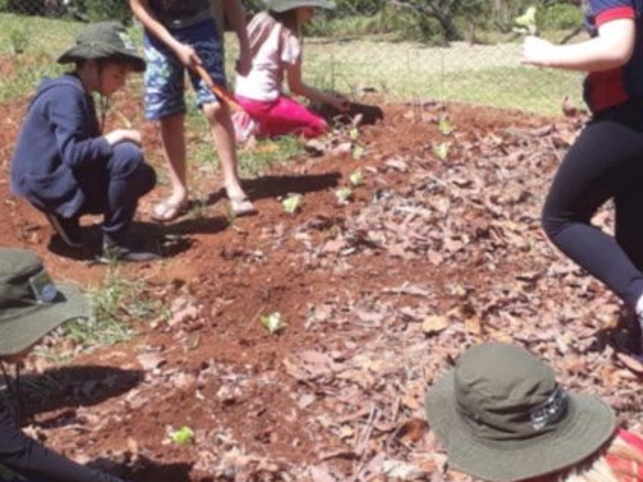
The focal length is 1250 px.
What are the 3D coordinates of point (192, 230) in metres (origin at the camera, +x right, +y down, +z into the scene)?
(-0.62, -0.05, 6.00)

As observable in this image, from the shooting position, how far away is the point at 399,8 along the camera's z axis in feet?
49.8

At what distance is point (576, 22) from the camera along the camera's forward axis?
55.7ft

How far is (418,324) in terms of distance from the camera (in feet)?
15.1

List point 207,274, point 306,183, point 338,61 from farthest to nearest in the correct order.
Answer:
point 338,61 > point 306,183 > point 207,274

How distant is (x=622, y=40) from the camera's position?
11.3ft

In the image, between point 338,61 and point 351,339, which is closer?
point 351,339

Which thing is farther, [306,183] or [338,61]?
[338,61]

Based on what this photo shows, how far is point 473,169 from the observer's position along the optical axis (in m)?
6.25

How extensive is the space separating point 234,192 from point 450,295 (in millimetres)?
1644

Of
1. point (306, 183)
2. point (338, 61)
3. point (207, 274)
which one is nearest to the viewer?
point (207, 274)

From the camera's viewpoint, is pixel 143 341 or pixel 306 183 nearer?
pixel 143 341

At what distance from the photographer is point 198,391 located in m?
4.26

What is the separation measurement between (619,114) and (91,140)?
2.57m

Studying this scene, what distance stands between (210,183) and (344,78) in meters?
3.69

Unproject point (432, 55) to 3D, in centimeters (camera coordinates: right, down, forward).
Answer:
(119, -199, 1349)

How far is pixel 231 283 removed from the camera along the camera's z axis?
204 inches

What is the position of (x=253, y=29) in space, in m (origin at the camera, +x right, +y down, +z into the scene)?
(-0.39, -1.21, 7.19)

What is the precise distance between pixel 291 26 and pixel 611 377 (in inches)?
149

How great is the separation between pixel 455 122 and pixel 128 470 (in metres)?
3.98

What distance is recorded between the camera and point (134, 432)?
405 cm

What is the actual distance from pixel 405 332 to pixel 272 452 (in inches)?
34.7

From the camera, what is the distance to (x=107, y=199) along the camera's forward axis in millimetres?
5591
